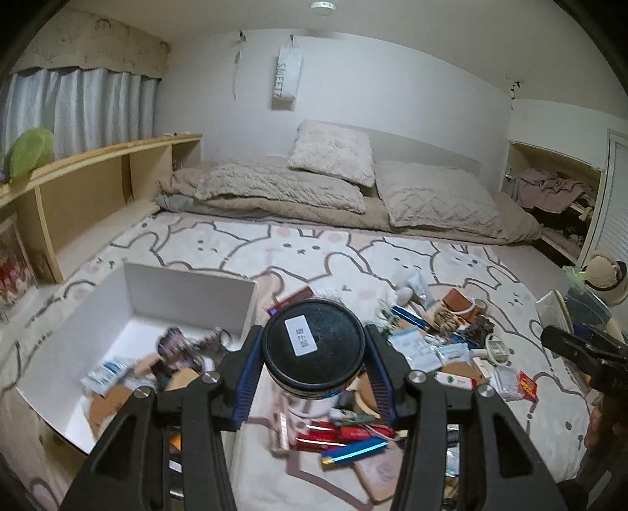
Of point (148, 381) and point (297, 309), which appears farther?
point (148, 381)

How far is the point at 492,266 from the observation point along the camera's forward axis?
29.08 inches

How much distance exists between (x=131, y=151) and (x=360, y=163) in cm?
92.5

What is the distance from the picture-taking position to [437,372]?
0.335 metres

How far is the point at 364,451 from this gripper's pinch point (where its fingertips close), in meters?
0.218

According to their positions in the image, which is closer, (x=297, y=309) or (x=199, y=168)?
(x=297, y=309)

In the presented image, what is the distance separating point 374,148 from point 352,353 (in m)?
1.314

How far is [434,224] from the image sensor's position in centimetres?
92.1

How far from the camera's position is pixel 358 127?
3.630ft

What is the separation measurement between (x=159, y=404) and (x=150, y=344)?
357 mm

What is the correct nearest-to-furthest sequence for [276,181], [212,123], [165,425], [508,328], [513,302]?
[165,425], [508,328], [513,302], [276,181], [212,123]

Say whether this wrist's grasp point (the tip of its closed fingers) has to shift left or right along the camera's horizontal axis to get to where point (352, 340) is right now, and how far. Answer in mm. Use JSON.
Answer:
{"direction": "right", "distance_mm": 19}

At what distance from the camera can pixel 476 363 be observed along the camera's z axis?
0.353 metres

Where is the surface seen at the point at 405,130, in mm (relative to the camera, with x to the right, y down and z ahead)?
(522, -773, 1104)

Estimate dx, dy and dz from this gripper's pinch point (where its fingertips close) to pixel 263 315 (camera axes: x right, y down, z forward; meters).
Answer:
(-0.094, 0.054, 0.335)

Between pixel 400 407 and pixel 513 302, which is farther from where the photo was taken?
pixel 513 302

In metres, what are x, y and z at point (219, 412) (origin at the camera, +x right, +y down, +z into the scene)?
(-0.031, 0.048, 0.067)

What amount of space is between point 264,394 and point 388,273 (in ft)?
1.507

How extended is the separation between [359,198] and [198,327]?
791 mm

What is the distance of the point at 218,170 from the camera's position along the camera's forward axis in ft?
2.804

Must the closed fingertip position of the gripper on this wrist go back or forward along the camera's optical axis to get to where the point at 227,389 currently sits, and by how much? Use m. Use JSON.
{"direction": "back", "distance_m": 0.055}

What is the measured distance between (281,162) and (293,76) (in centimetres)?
46.2

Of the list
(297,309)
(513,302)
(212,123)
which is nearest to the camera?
(297,309)

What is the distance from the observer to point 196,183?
0.846 m

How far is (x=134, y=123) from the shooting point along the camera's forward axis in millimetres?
787

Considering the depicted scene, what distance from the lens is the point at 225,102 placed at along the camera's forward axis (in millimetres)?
1004

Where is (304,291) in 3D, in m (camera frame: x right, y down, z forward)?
(-0.013, 0.039, 0.428)
